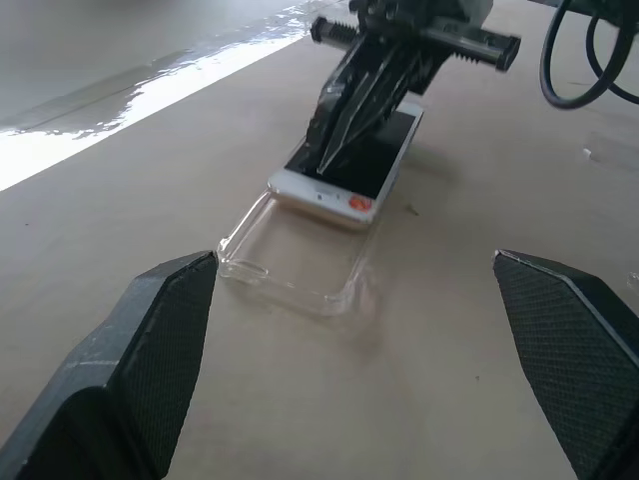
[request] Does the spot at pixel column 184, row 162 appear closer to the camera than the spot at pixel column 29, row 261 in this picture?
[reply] No.
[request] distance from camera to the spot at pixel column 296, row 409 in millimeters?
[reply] Roughly 126 millimeters.
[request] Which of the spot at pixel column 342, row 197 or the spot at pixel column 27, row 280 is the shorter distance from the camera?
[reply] The spot at pixel column 27, row 280.
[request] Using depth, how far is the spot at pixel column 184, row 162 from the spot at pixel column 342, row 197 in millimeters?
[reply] Roughly 87 millimeters.
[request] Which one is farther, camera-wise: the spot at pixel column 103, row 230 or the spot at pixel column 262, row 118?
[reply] The spot at pixel column 262, row 118.
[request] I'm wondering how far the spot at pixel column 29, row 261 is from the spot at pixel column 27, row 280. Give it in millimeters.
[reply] Roughly 10 millimeters.
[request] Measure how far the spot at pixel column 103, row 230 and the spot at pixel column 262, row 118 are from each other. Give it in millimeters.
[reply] Roughly 124 millimeters.
